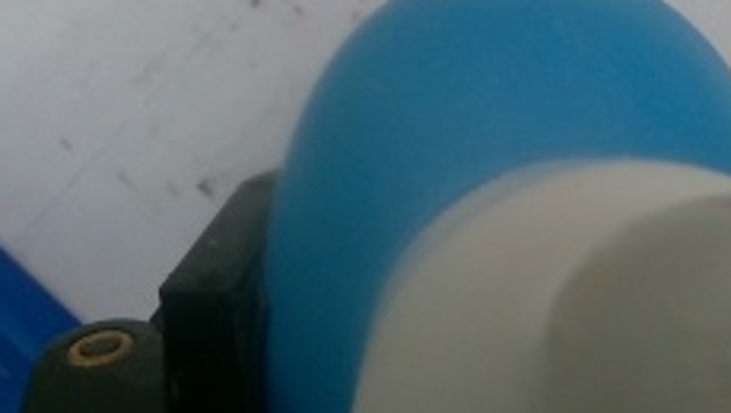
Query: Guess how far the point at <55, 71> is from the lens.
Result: The range from the camera to the point at <55, 71> is 28.2 cm.
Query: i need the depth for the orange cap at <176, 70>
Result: No orange cap in view, so I can't say.
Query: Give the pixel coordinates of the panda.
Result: This photo doesn't show any panda.
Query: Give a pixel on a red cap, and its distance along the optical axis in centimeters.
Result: I don't see a red cap.
